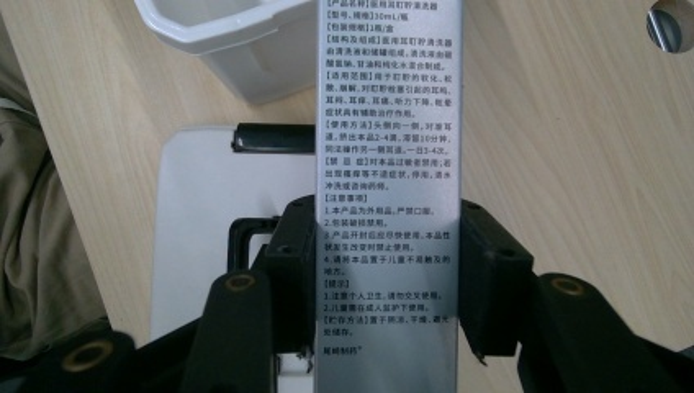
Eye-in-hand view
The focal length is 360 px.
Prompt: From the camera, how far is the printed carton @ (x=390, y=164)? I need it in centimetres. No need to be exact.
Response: ~9 centimetres

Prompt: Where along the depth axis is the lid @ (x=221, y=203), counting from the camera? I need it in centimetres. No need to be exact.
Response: ~25 centimetres

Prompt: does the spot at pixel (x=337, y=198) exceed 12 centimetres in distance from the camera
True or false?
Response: false

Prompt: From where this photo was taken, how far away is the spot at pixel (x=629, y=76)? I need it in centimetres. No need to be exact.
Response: ~30 centimetres

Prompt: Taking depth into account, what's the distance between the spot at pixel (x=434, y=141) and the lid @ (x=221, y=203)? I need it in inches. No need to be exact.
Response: ~8 inches

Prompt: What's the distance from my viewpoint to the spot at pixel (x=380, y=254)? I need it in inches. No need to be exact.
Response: ~3 inches

